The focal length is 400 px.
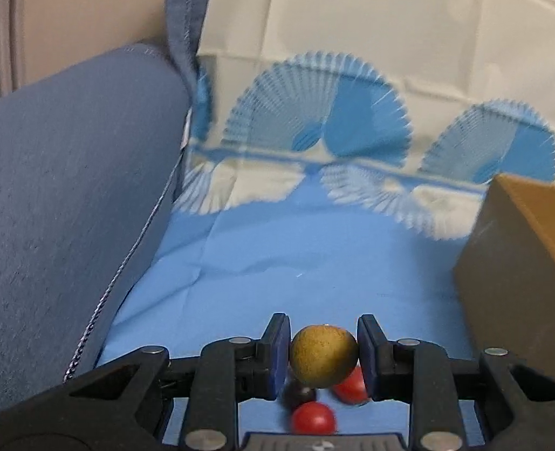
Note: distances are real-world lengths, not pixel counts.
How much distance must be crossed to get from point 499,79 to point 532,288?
41.1 cm

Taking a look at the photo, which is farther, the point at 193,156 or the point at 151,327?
the point at 193,156

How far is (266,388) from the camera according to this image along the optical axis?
0.102m

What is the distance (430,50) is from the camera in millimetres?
526

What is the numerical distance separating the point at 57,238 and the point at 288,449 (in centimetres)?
23.1

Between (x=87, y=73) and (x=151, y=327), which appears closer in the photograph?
(x=151, y=327)

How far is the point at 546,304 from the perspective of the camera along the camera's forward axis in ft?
0.824

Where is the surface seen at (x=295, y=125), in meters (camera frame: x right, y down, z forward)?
(0.024, -0.144, 0.572)

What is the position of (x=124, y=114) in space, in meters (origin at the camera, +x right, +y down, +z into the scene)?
(-0.153, -0.108, 0.370)

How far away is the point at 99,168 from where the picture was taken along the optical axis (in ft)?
0.988

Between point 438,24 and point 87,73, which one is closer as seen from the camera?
point 87,73

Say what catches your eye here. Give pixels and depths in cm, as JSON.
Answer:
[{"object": "patterned cloth-covered backrest", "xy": [445, 82], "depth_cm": 54.2}, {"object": "dark fruit", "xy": [298, 396], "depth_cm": 27.7}, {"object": "blue cloth", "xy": [327, 266], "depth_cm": 42.6}, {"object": "yellow-green round fruit", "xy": [324, 352], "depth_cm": 13.8}, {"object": "blue sofa armrest", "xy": [30, 201], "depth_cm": 22.3}]

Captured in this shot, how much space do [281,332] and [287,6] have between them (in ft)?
1.673

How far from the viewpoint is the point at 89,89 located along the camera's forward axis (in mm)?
366

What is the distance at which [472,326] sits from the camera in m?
0.362

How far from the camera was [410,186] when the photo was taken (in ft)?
1.969

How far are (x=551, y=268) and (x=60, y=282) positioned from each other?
35.0 cm

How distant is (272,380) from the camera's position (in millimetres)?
102
